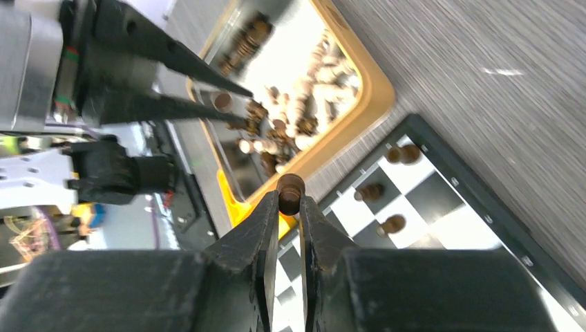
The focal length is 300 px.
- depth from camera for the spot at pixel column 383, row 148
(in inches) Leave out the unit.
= 9.6
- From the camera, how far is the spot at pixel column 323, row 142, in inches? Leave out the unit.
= 9.7
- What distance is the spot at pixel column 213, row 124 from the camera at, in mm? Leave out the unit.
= 361
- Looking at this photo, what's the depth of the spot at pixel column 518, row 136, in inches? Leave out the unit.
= 7.8
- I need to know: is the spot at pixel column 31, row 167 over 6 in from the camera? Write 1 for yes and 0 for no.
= 1
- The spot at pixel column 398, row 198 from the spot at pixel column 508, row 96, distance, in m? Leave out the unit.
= 0.103
